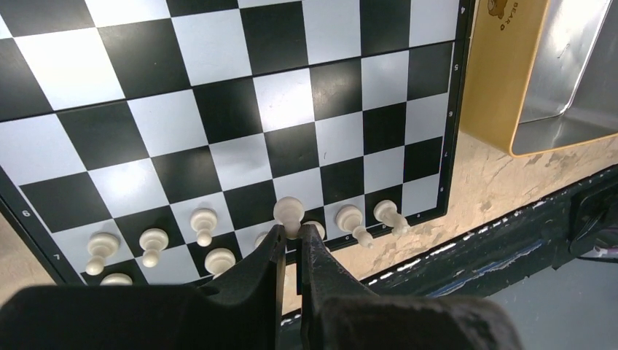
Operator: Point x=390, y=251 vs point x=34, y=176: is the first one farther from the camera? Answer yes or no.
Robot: yes
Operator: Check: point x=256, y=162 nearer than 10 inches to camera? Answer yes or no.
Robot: yes
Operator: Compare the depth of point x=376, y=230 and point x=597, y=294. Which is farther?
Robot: point x=597, y=294
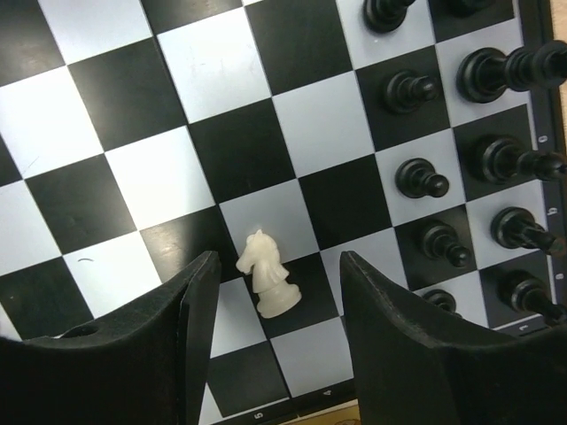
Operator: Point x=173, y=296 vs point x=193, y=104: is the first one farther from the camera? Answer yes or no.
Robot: no
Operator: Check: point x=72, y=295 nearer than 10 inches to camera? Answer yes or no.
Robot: yes
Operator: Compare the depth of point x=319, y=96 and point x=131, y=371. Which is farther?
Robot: point x=319, y=96
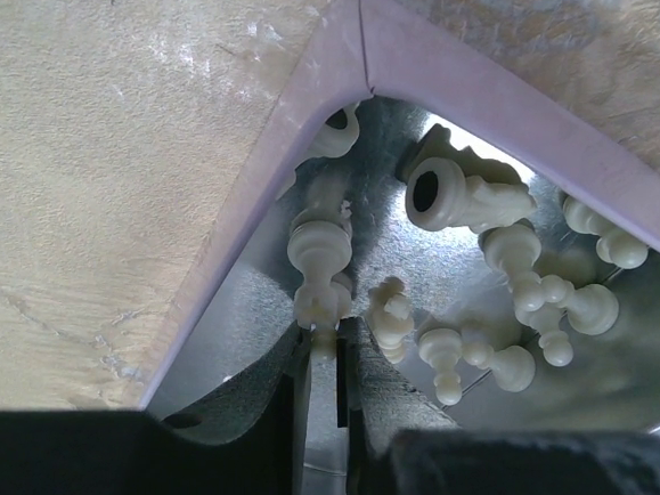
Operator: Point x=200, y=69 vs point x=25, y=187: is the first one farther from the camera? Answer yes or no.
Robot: no
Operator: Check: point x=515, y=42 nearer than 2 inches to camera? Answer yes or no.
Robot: no
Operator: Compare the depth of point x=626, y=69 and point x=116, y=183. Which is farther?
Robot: point x=116, y=183
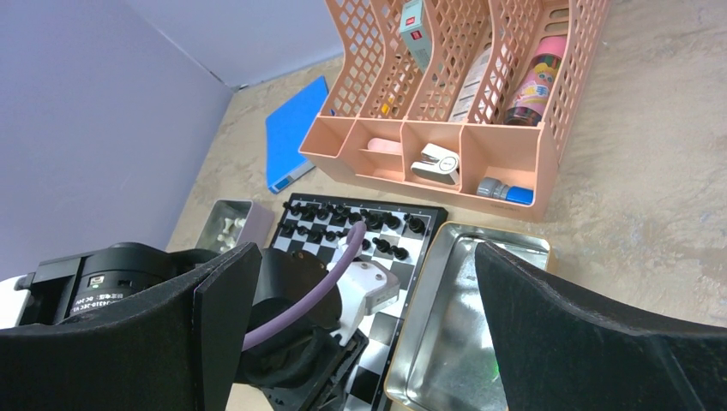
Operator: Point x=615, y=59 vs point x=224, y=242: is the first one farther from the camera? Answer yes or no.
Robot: no
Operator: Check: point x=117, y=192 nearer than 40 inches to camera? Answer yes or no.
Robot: yes
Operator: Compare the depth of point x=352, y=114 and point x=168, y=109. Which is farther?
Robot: point x=168, y=109
